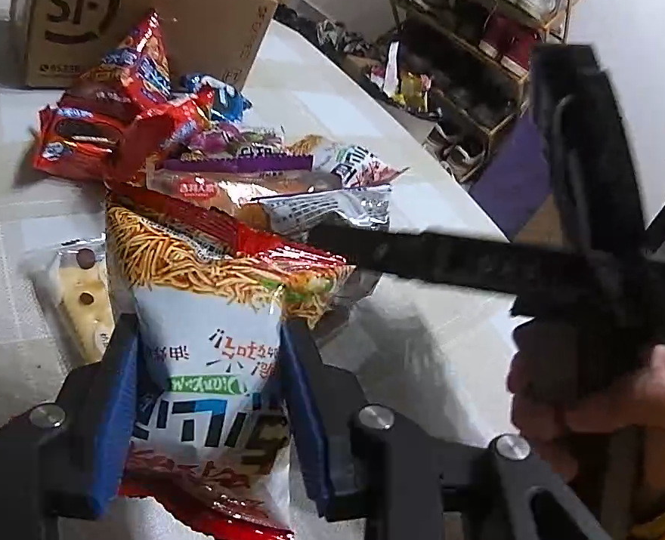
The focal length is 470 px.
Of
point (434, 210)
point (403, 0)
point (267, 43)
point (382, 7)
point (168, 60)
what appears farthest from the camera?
point (382, 7)

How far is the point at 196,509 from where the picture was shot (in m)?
0.114

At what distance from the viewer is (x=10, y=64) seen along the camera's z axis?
322 mm

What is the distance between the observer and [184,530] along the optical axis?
0.589ft

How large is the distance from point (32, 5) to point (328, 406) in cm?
36.8

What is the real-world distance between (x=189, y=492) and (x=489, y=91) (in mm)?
2061

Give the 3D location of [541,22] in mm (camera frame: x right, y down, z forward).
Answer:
(890, -910, 1523)

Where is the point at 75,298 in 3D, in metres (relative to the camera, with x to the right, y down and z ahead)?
(-0.129, 0.018, 0.212)

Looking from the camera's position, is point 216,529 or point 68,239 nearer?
point 216,529

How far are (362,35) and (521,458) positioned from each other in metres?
2.704

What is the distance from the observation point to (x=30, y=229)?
234mm

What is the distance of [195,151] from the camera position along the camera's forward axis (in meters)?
0.288

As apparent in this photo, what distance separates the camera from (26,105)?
11.78 inches

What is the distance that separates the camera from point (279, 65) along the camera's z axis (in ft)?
1.863

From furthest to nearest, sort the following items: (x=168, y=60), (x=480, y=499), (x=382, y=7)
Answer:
(x=382, y=7), (x=168, y=60), (x=480, y=499)

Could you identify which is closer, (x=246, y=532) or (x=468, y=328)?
(x=246, y=532)

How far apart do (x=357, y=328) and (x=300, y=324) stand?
0.200 m

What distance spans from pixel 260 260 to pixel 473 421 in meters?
0.249

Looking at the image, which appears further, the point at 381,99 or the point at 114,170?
the point at 381,99

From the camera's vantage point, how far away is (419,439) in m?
0.077

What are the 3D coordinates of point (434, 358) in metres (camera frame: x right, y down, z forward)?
(0.076, 0.065, 0.331)

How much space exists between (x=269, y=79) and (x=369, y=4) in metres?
2.230

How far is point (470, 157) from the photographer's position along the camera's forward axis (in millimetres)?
1894
